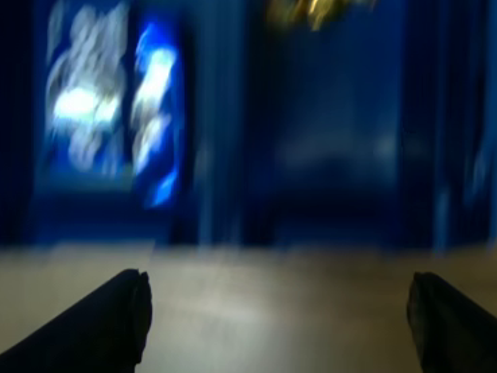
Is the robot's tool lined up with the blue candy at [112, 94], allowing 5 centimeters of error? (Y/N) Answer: N.
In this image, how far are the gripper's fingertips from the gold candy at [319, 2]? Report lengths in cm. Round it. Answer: Around 15 centimeters, I'd say.
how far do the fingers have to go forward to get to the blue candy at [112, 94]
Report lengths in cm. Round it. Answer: It's 10 centimeters.
